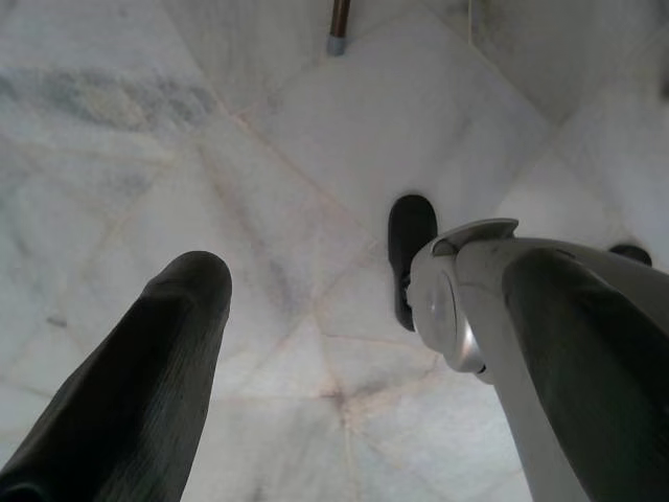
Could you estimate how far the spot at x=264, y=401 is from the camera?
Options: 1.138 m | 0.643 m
0.643 m
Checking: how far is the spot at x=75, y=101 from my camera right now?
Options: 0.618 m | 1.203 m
0.618 m
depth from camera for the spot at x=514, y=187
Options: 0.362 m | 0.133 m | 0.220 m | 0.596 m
0.596 m
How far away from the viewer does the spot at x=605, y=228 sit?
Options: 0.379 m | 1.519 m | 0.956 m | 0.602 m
0.602 m
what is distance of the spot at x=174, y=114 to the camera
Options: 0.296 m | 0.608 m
0.608 m
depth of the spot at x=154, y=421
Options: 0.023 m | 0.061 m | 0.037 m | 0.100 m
0.061 m
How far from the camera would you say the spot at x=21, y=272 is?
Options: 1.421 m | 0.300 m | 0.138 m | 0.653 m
0.653 m
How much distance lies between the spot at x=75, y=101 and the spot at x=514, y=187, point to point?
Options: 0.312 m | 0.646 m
0.646 m
